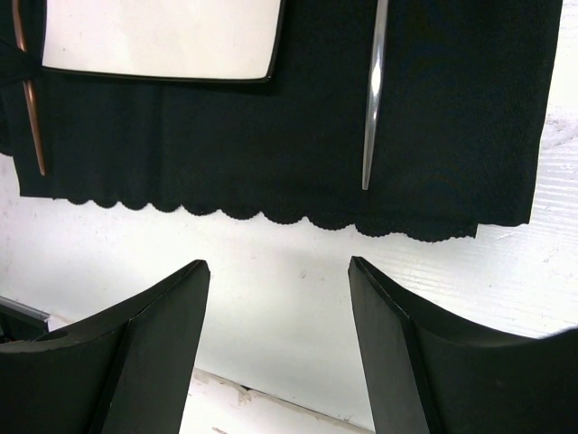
Distance of the plate at pixel column 163, row 36 relative to pixel column 79, row 133?
(1) 5 in (2) 4 in

1

The plate at pixel column 163, row 36 — depth?
(1) 18 in (2) 32 in (3) 10 in (4) 6 in

3

Not the pixel distance, the real one: how far is pixel column 293, row 116 from pixel column 181, row 23?
(1) 2 in (2) 4 in

2

Pixel column 376, row 27 and pixel column 181, row 23: which is further from the camera?
(1) pixel column 376, row 27 (2) pixel column 181, row 23

2

How far away does pixel column 140, row 29 sit from the point where this was shot?
(1) 5 in (2) 10 in

2

Find how much deeper pixel column 35, row 222 is than pixel column 293, row 116 in this image.
(1) 6 in (2) 9 in

1

